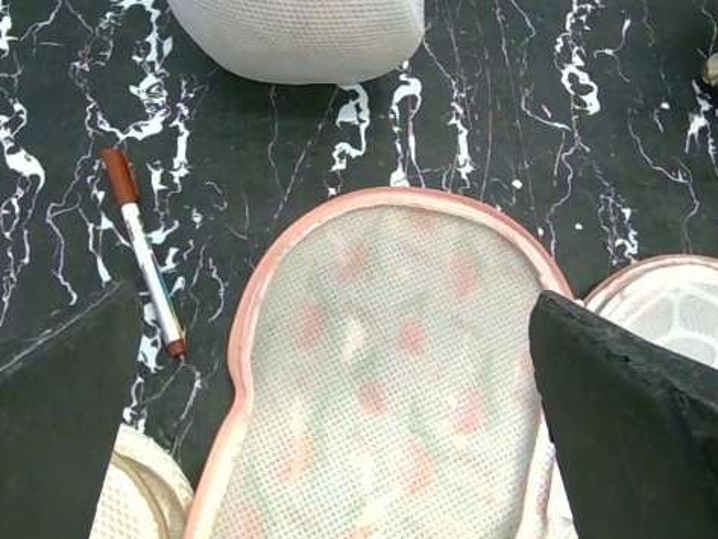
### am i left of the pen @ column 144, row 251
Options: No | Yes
No

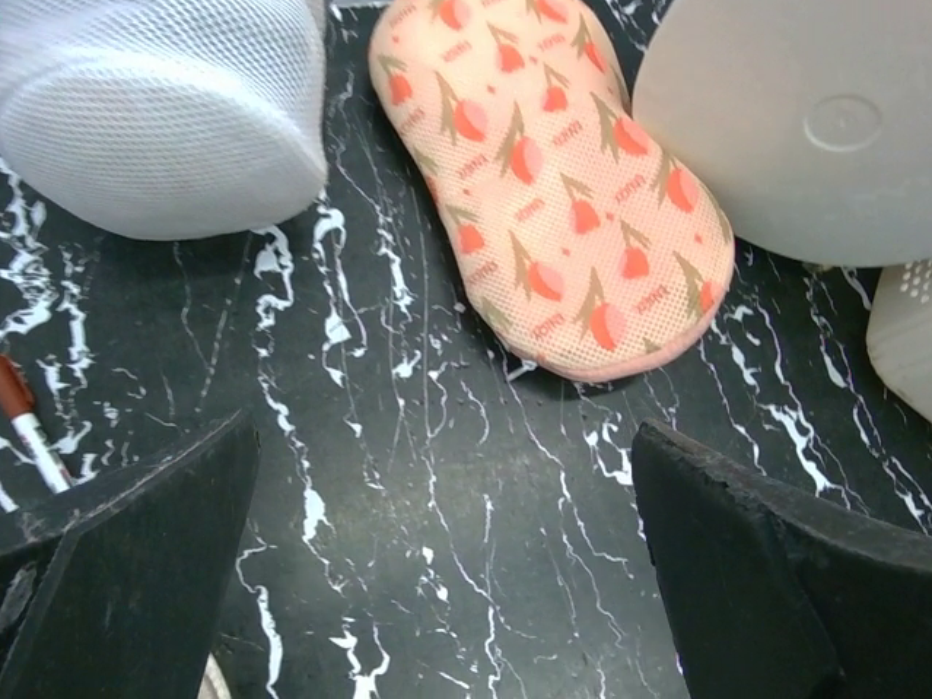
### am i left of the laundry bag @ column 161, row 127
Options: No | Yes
No

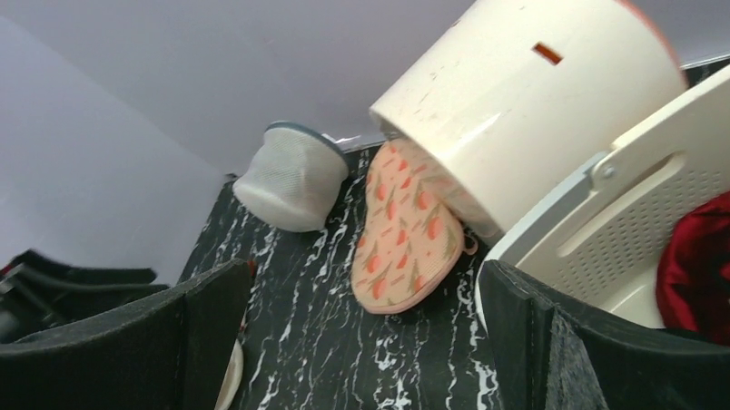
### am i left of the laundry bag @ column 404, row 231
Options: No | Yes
Yes

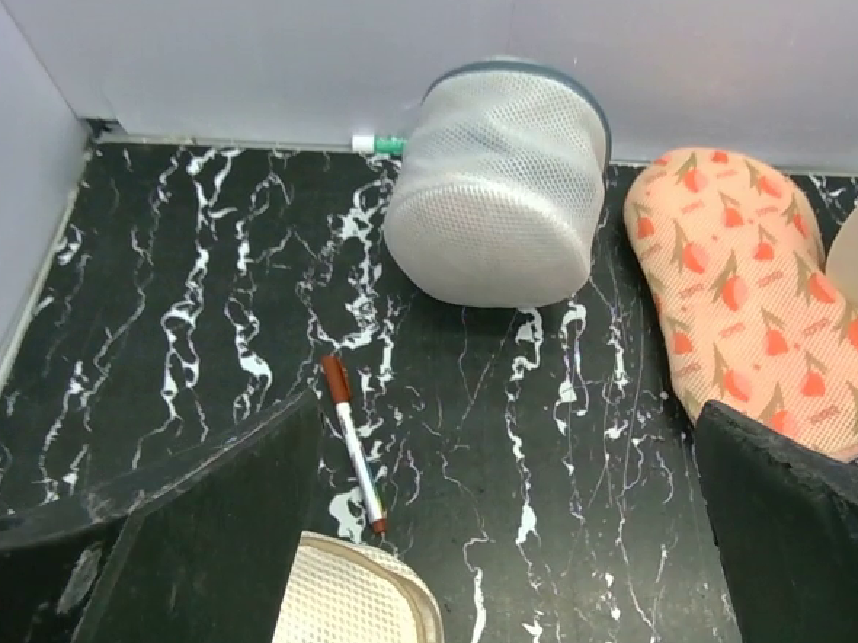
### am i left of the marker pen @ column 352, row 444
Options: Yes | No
No

